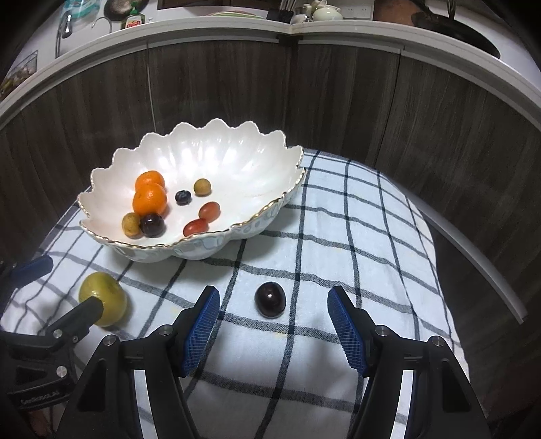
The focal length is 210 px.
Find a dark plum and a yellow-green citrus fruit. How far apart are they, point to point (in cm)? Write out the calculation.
Dark plum: pixel (270, 299), depth: about 15.2 cm
Yellow-green citrus fruit: pixel (108, 297), depth: about 12.1 cm
Difference across the image: about 12.9 cm
Depth difference = 15.2 - 12.1 = 3.1 cm
Straight-line distance = sqrt(difference across the image^2 + depth difference^2) = sqrt(12.9^2 + 3.1^2) = 13.3 cm
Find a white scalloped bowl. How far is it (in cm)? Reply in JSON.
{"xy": [250, 162], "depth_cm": 30.4}
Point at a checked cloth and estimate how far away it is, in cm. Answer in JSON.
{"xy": [338, 236], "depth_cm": 22.8}
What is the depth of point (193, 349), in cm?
7.3
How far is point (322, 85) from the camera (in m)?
0.47
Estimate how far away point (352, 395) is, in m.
0.11
